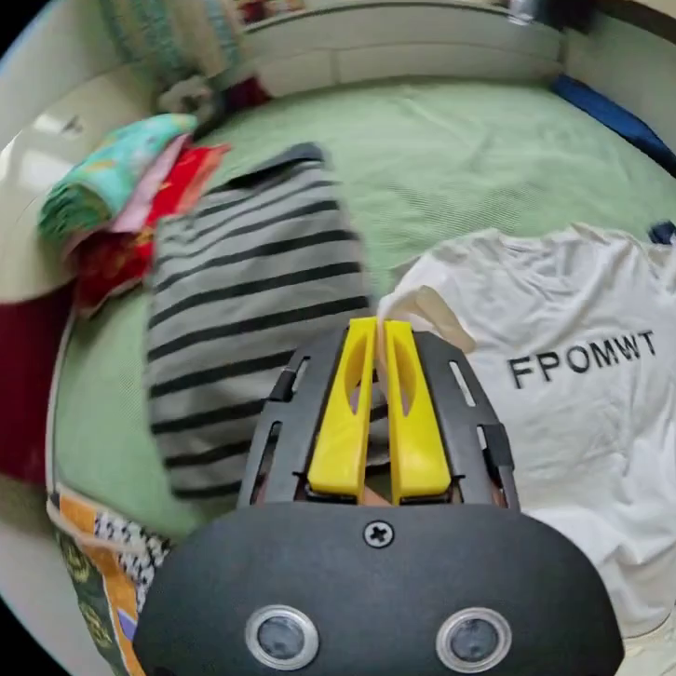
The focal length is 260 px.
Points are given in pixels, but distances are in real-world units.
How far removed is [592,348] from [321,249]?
0.429 metres

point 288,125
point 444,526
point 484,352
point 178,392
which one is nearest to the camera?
point 444,526

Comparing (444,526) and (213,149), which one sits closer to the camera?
(444,526)

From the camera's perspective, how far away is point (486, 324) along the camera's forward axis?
348mm

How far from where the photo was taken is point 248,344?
0.246 meters

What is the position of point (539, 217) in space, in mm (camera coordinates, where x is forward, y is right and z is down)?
(393, 400, -251)

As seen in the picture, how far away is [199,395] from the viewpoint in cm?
23.5

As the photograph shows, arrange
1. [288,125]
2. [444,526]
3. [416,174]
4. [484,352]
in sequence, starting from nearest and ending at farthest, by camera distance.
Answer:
[444,526], [484,352], [416,174], [288,125]

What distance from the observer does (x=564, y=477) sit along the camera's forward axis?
0.771 feet

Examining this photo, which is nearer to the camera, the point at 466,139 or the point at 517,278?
the point at 517,278

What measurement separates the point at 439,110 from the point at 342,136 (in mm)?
406

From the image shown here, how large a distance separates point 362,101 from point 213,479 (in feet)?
4.187

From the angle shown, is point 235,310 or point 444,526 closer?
point 444,526

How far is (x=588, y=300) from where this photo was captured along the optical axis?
307 mm

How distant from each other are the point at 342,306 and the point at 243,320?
99 mm

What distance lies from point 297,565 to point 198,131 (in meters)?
1.696

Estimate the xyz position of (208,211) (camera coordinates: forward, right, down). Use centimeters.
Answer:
(30.5, -17.7, -16.3)

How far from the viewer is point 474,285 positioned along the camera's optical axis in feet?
1.233

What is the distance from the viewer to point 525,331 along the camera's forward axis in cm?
32.9

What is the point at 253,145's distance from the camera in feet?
2.635

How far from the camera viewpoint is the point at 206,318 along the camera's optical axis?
244mm

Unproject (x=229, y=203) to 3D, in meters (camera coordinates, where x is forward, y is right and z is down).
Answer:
(0.307, -0.147, -0.173)

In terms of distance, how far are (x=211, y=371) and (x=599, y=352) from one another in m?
0.528
